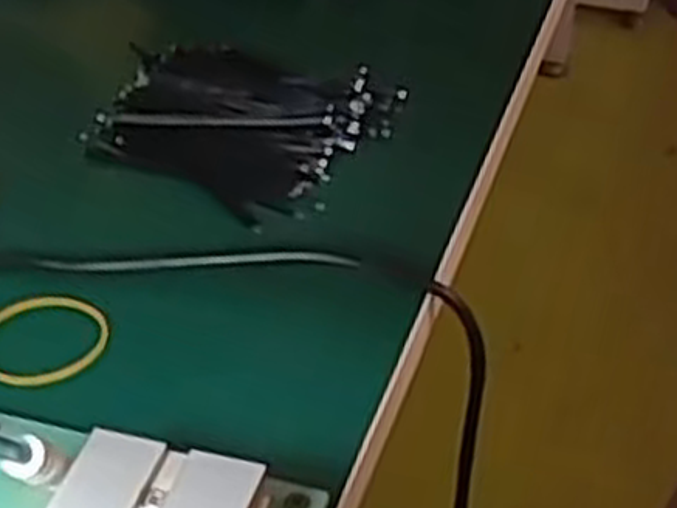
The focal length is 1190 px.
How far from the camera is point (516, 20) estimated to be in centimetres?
75.8

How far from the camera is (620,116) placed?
1.905 m

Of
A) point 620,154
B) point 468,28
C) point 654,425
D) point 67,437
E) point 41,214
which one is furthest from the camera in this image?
point 620,154

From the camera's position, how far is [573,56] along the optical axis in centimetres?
198.3

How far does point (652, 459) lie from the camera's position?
1.364 m

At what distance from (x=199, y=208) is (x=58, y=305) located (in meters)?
0.074

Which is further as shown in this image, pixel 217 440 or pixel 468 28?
pixel 468 28

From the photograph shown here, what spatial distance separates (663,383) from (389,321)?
1.126 m

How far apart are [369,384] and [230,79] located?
19.2cm

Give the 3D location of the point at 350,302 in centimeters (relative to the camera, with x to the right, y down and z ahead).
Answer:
(0.5, 1.8, 43.2)

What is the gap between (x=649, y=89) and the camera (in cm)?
201.2

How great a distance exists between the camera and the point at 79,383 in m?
0.411

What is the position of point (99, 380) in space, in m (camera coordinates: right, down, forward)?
(-0.082, 0.044, 0.413)

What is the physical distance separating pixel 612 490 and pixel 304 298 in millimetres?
996

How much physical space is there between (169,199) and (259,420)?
13.1cm

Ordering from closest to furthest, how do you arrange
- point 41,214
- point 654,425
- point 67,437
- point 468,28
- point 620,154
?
point 67,437 < point 41,214 < point 468,28 < point 654,425 < point 620,154

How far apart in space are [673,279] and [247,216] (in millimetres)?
1259

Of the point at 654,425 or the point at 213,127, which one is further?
the point at 654,425

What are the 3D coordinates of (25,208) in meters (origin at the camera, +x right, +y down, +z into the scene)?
(-0.125, -0.018, 0.486)

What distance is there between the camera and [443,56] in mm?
780

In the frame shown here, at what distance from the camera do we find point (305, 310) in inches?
17.06

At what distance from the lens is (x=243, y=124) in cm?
51.3

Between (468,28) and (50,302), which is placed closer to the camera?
(50,302)
